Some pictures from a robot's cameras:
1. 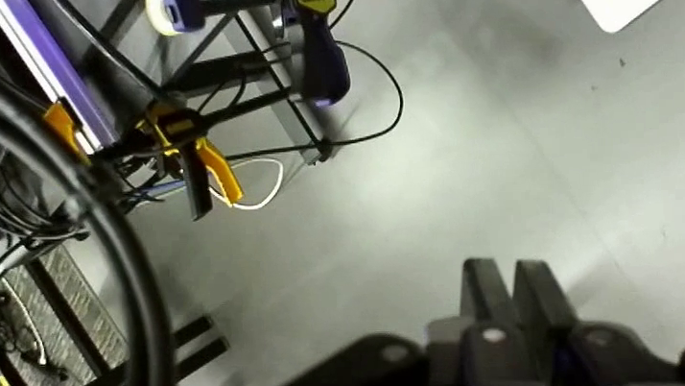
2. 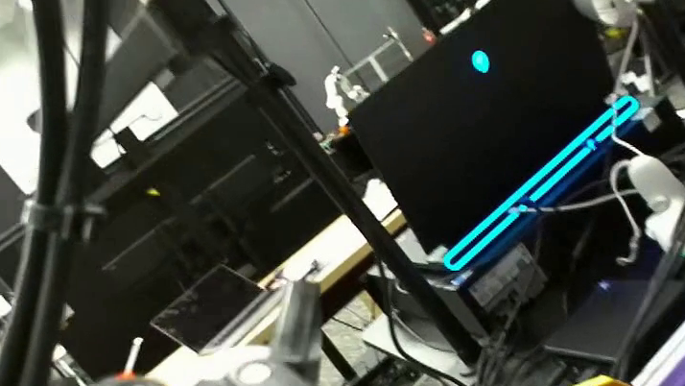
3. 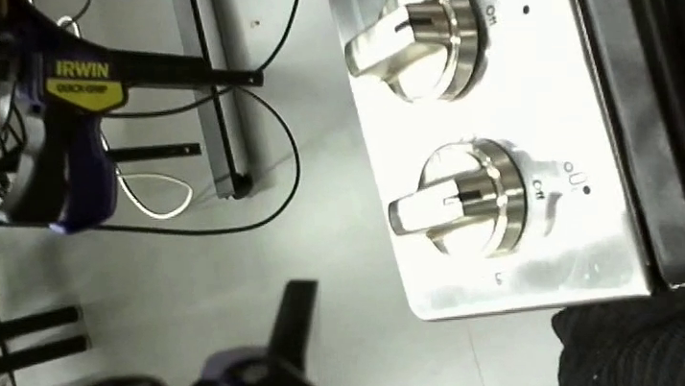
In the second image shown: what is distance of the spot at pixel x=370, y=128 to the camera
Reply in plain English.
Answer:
From where the picture was taken, the spot at pixel x=370, y=128 is about 90 centimeters away.
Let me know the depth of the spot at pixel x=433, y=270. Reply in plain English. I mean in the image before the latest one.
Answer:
The spot at pixel x=433, y=270 is at a depth of 94 centimeters.
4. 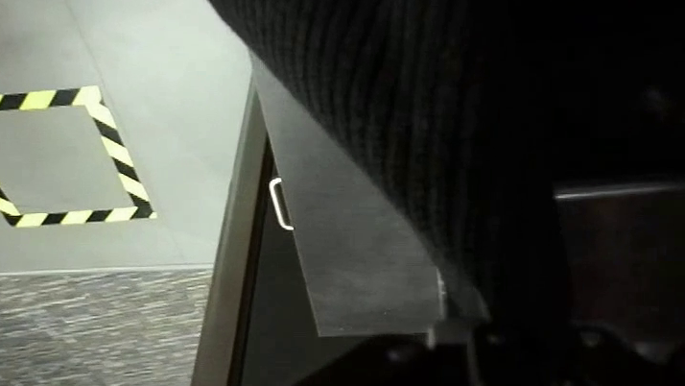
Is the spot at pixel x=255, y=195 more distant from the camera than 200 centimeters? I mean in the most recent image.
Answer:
no
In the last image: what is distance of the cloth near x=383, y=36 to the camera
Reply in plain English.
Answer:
The distance between the lens and the cloth near x=383, y=36 is 15 centimeters.
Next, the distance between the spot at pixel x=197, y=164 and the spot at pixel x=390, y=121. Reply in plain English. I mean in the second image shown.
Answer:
As the crow flies, the spot at pixel x=197, y=164 to the spot at pixel x=390, y=121 is 189 centimeters.
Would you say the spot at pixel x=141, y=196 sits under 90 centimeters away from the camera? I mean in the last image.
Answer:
no
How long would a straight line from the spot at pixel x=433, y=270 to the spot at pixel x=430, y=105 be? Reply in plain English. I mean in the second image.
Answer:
The vector from the spot at pixel x=433, y=270 to the spot at pixel x=430, y=105 has a length of 22 centimeters.
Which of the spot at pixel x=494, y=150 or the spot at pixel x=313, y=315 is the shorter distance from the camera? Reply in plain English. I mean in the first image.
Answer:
Of the two, the spot at pixel x=494, y=150 and the spot at pixel x=313, y=315, the one nearest the camera is the spot at pixel x=494, y=150.
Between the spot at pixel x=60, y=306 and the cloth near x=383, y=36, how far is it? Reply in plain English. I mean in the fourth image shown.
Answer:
From the cloth near x=383, y=36 to the spot at pixel x=60, y=306 it is 274 centimeters.
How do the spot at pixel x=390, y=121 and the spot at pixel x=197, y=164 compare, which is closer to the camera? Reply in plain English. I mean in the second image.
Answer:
In the depth comparison of the spot at pixel x=390, y=121 and the spot at pixel x=197, y=164, the closer one is the spot at pixel x=390, y=121.
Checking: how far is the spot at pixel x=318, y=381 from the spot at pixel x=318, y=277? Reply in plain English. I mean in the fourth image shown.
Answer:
The spot at pixel x=318, y=381 and the spot at pixel x=318, y=277 sit about 78 centimeters from each other.
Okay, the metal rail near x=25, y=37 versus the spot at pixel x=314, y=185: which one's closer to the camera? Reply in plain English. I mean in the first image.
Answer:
Comparing how far the metal rail near x=25, y=37 and the spot at pixel x=314, y=185 are from the camera, the nearer is the metal rail near x=25, y=37.
